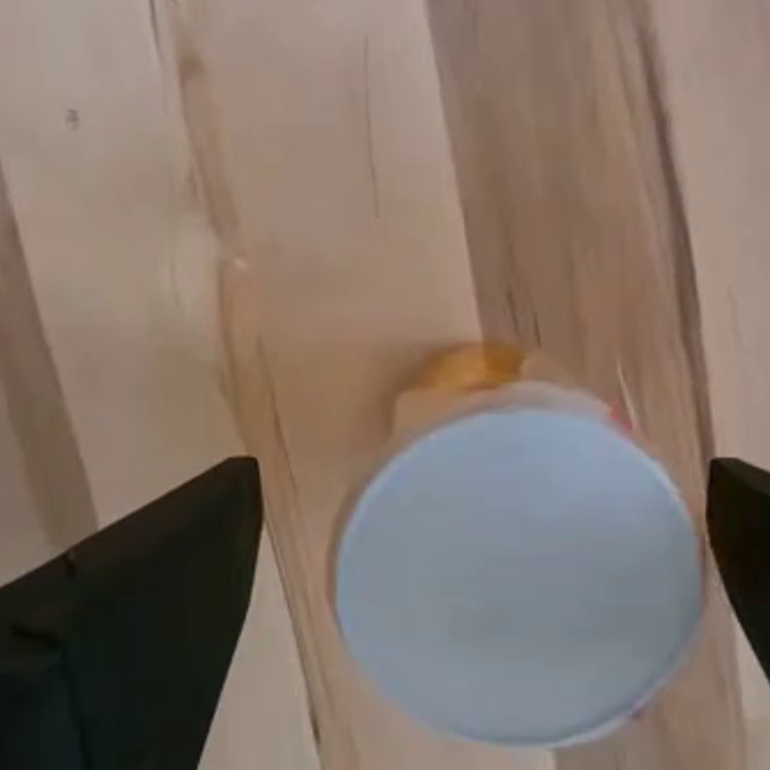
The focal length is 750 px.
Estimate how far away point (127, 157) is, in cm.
14.8
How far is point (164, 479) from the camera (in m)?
0.160
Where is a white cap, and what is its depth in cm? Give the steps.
Pixel: (520, 571)
Edges: (336, 578), (702, 578)
Span in pixels = 702 − 336 = 366 px
Real span ≈ 4.5 cm
Distance from the camera = focal length × real span / span in pixels = 750 × 4.5 / 366 = 9.2 cm
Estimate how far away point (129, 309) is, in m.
0.153
